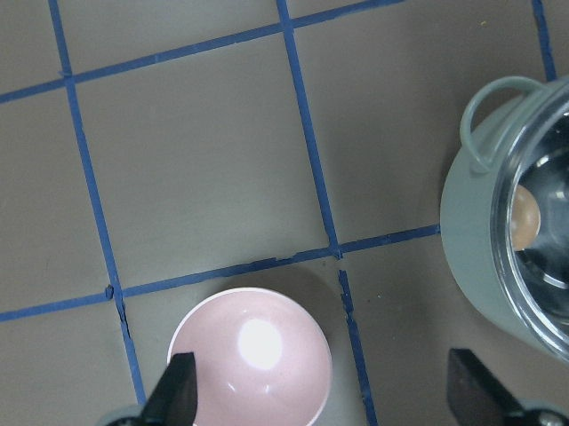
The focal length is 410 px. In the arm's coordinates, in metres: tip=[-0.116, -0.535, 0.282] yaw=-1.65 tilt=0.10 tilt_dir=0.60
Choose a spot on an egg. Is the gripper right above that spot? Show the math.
Egg: at (524, 224)
Where the gripper would land: (314, 259)
Gap right in the picture: about 0.193 m
Gap up in the picture: about 0.040 m
Picture right, in the arm's axes = (cos(yaw), sin(yaw)) = (cos(-1.65), sin(-1.65)) = (-0.079, -0.997)
Picture up, in the arm's axes = (-sin(yaw), cos(yaw)) = (0.997, -0.079)
Move = gap right * picture right + gap up * picture up = 0.193 * (-0.079, -0.997) + 0.040 * (0.997, -0.079) = (0.025, -0.196) m
New position = tip + move = (-0.116, -0.535) + (0.025, -0.196) = (-0.091, -0.731) m
Length of the move = sqrt(0.025^2 + (-0.196)^2) = 0.198 m
Lined up (within 0.02 m)? 0.198 >= 0.02, so no
